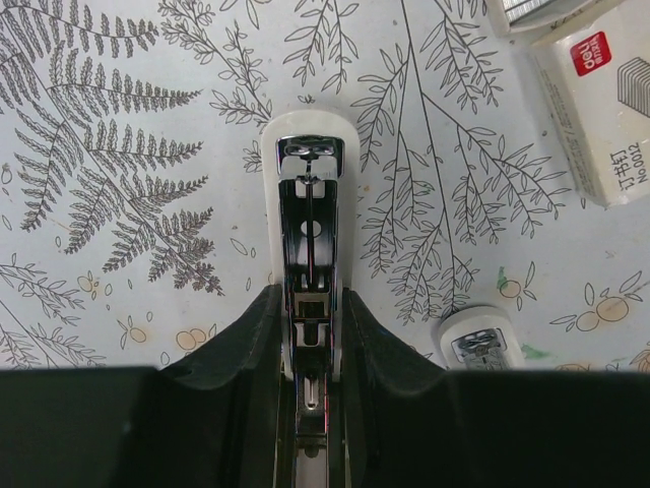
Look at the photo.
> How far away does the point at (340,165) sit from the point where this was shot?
approximately 12 cm
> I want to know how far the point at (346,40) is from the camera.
approximately 12 cm
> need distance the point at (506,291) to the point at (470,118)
approximately 7 cm
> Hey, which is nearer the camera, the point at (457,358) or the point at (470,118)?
the point at (470,118)
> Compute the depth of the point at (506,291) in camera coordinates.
approximately 16 cm
